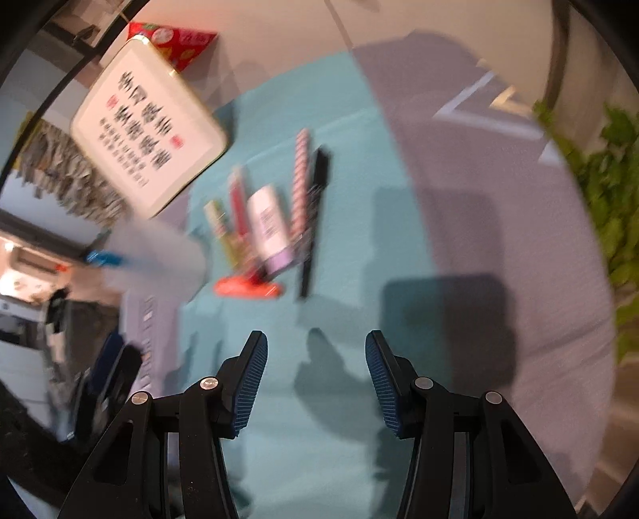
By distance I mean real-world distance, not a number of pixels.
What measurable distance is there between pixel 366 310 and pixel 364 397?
0.06 meters

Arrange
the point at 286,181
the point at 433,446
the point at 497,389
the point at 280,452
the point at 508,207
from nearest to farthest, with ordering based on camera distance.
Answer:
1. the point at 433,446
2. the point at 497,389
3. the point at 508,207
4. the point at 280,452
5. the point at 286,181

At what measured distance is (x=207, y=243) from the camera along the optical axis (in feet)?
0.81

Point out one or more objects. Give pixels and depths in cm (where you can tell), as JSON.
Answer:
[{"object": "green pen", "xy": [222, 227], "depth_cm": 22.3}, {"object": "blue pen", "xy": [104, 257]}]

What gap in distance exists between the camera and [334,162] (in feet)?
0.67

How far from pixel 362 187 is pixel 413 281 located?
85 mm

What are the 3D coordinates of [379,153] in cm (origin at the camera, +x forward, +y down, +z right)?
(18.6, -10.1, 5.2)

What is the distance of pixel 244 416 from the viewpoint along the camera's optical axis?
7.5cm

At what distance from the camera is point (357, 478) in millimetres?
126

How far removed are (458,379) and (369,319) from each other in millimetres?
72

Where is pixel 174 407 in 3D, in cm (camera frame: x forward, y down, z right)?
(6.5, 4.6, -4.9)

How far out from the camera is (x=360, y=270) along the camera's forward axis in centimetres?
17.0

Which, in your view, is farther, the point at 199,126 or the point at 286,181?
the point at 199,126

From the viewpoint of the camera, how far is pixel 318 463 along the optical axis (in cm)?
14.0

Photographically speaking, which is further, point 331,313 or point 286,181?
point 286,181

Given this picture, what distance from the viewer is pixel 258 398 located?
17.4cm

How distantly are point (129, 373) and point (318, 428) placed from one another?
0.449 ft

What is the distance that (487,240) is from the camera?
13.6cm
